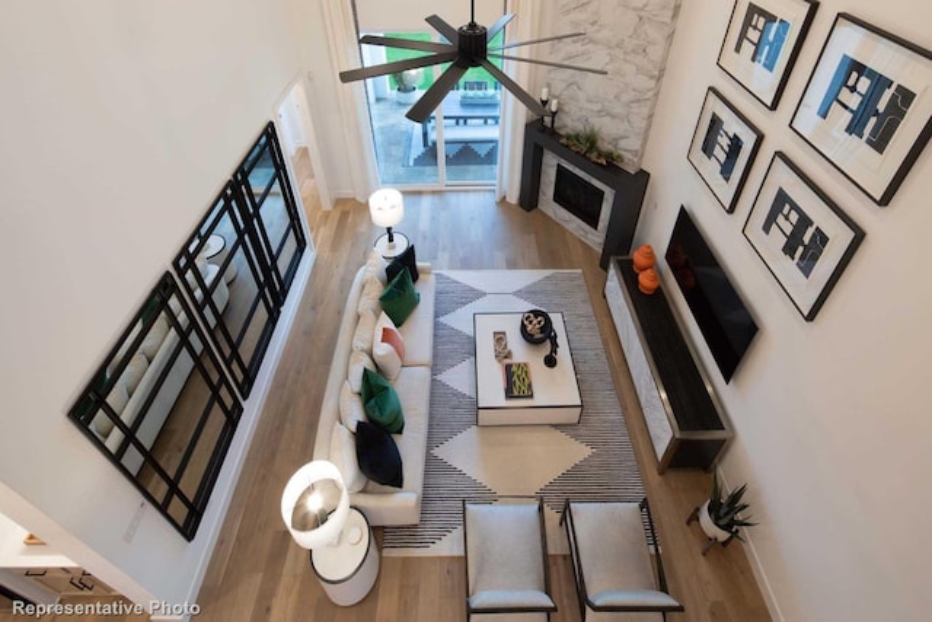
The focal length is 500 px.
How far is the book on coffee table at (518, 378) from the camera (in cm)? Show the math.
Endpoints: (518, 362), (518, 398)
True size ≈ 31.1 cm
Apparent size = 398 − 362 = 36 px
Depth = focal length × true size ÷ apparent size = 500 × 31.1 ÷ 36 = 431.9 cm
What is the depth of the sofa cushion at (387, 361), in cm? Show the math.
Endpoints: (376, 341), (396, 379)
True size ≈ 35.0 cm
Apparent size = √((396 − 376)² + (379 − 341)²) = 43 px
Depth = focal length × true size ÷ apparent size = 500 × 35.0 ÷ 43 = 407.0 cm
